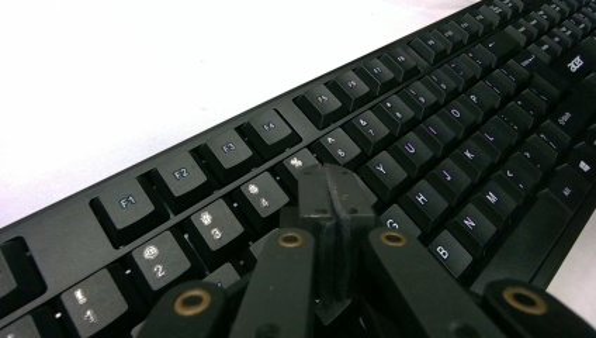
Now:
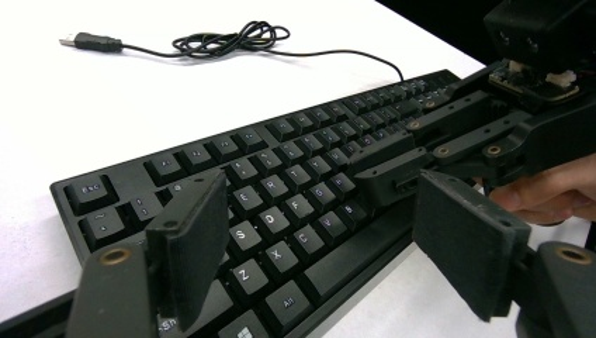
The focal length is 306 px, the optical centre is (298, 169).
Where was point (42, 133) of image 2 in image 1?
out of view
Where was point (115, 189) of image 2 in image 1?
[39, 266]
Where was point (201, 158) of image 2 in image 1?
[189, 182]
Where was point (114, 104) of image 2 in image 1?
[52, 76]
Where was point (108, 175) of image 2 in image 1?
[25, 236]
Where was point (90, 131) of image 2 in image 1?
[12, 130]
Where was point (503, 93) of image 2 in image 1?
out of view
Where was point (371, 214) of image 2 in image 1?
[478, 255]
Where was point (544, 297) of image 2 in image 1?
on the gripper
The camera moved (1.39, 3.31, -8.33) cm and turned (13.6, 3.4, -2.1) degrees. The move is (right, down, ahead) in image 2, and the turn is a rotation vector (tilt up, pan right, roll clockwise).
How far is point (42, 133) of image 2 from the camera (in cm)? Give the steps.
Match in image 1: out of view, so can't triangulate
Estimated depth ≈ 19.0 cm
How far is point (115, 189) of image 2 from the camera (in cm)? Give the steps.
Match in image 1: (39, 266)
Lens distortion: small
With the camera's turn undone = (39, 266) rotated by (-13.6, -3.4, 2.1) degrees = (-32, 351)
Shift in y = 351 − 189 = 162 px
Pixels from centre = 351 − 169 = 182 px
Depth = (focal length × move down − pixels from centre × move ahead) / shift = (306 × 3.31 − 182 × (-8.33)) / 162 = (1012.86 − (-1516.06)) / 162 = 2528.92 / 162 = 15.6 cm
